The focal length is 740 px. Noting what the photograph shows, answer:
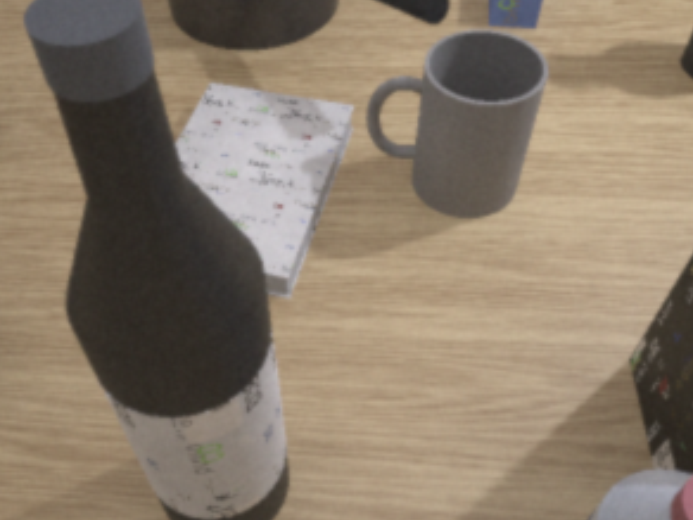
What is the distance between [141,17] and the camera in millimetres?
190

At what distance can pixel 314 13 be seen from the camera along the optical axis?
2.231 ft

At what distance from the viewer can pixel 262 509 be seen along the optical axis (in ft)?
1.260

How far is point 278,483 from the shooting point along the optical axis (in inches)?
15.22

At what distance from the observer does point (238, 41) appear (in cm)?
67.2

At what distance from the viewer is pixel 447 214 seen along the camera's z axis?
55.4 centimetres

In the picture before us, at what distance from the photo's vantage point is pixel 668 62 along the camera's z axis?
669mm

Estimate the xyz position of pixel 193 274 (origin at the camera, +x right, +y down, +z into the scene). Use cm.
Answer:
(-5.2, 0.5, 24.4)

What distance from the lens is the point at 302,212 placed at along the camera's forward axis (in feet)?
1.717

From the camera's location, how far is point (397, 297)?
0.506 meters
